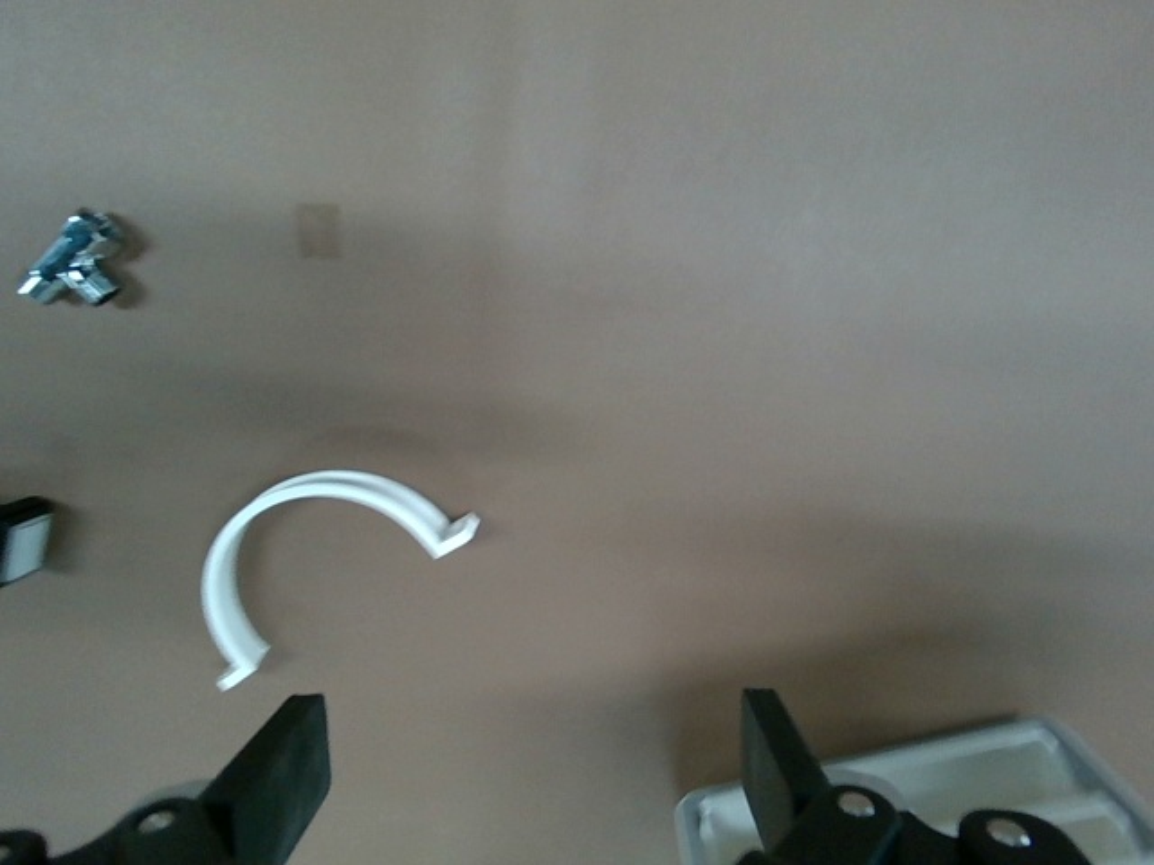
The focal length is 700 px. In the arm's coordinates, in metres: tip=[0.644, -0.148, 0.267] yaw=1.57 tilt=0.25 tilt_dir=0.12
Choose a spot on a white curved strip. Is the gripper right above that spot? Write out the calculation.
White curved strip: pixel (393, 500)
Going straight down, the gripper lands at: (550, 397)
Offset right in the image: about -0.097 m
Offset up in the image: about -0.060 m
Image right, in the arm's axes = (cos(yaw), sin(yaw)) = (cos(1.57), sin(1.57)) = (0.001, 1.000)
Image up, in the arm's axes = (-sin(yaw), cos(yaw)) = (-1.000, 0.001)
Move = offset right * image right + offset up * image up = -0.097 * (0.001, 1.000) + (-0.060) * (-1.000, 0.001) = (0.060, -0.097) m
New position = tip + move = (0.644, -0.148) + (0.060, -0.097) = (0.704, -0.245) m
Length of the move = sqrt(0.060^2 + (-0.097)^2) = 0.114 m
Lined up (within 0.02 m)? 0.114 >= 0.02, so no
